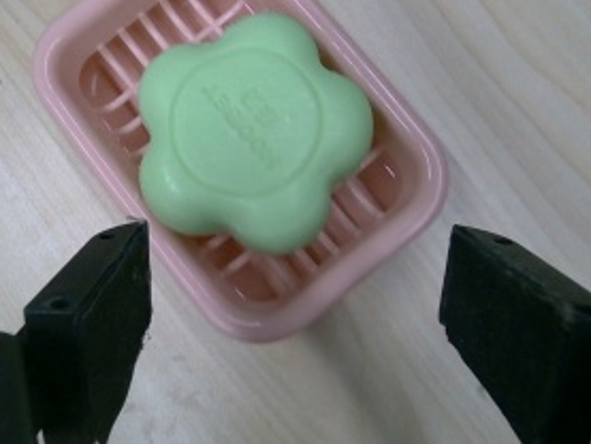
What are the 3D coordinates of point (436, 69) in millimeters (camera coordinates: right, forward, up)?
(50, 172, 55)

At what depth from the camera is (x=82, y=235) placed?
0.165 meters

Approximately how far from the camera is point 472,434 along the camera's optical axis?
0.163 metres

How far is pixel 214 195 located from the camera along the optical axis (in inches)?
4.51

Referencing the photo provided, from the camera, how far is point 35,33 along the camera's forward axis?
0.172 meters

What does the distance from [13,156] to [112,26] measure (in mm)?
65

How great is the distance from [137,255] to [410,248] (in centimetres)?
10.7

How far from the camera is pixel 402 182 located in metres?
0.148

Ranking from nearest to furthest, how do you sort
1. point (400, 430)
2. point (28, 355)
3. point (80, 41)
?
point (28, 355), point (80, 41), point (400, 430)

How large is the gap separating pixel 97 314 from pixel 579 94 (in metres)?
0.176

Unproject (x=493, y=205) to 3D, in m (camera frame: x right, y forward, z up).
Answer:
(0.069, 0.169, 0.006)

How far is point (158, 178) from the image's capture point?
0.115 m

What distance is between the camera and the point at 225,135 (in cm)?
11.5

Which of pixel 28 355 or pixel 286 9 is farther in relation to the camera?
pixel 286 9

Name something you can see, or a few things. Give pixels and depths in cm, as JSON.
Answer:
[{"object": "ribbed dish", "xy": [65, 62], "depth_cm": 14.0}, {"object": "flower-shaped soap", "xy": [252, 131], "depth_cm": 11.5}]

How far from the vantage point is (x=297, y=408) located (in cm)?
16.1

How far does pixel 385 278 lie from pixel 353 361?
3.1cm

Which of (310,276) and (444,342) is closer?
(310,276)
